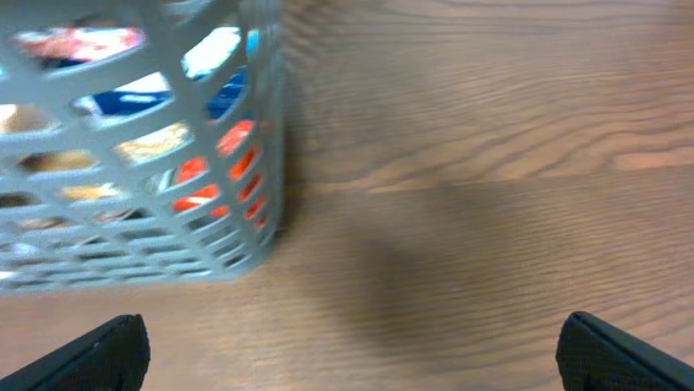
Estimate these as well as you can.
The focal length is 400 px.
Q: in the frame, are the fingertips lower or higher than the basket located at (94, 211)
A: The fingertips are lower in the frame.
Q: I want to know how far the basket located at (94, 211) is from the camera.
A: Looks like 16.7 cm.
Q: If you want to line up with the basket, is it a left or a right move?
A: The basket? left.
